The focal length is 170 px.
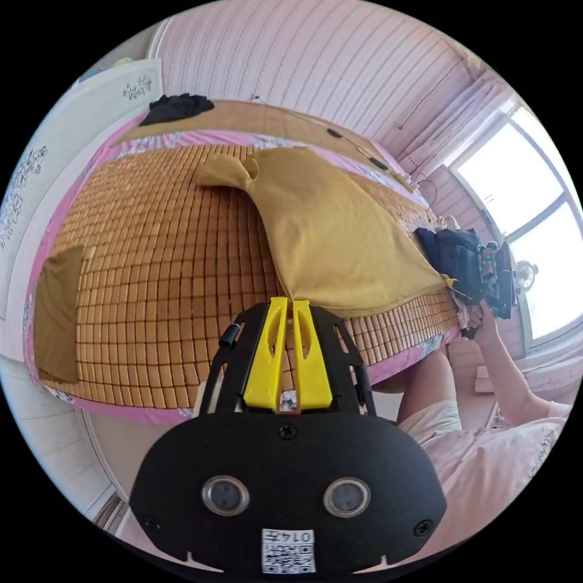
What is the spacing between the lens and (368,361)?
1.090 ft

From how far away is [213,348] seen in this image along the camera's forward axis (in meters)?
0.24
